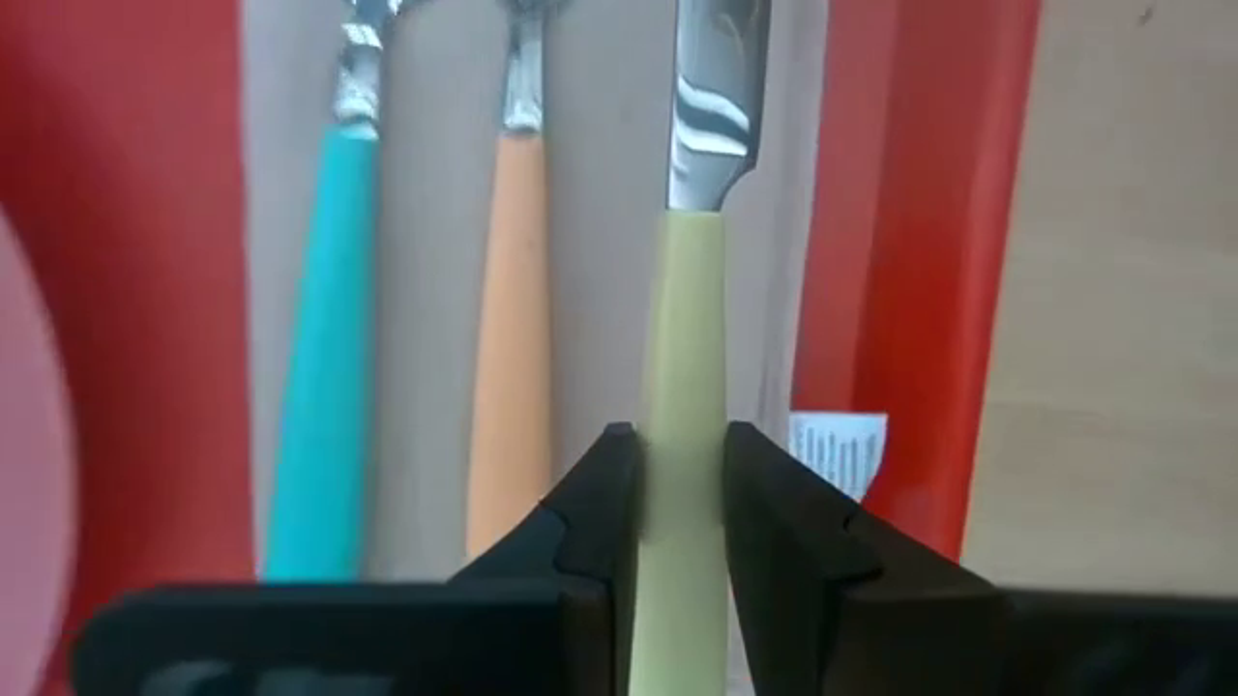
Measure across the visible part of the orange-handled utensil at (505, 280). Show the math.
True size: about 1.4 cm
Endpoints: (483, 279), (547, 282)
Size in the image = sqrt((547 - 483)^2 + (282 - 279)^2) = 64 px
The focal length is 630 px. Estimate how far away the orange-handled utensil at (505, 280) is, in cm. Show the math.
Depth = focal length * true size / size in the image = 630 * 1.4 / 64 = 13.8 cm
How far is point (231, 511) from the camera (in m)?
0.146
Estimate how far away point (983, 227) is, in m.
0.137
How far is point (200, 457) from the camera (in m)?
0.143
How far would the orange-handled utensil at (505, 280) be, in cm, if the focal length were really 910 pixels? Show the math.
Depth = focal length * true size / size in the image = 910 * 1.4 / 64 = 19.9 cm
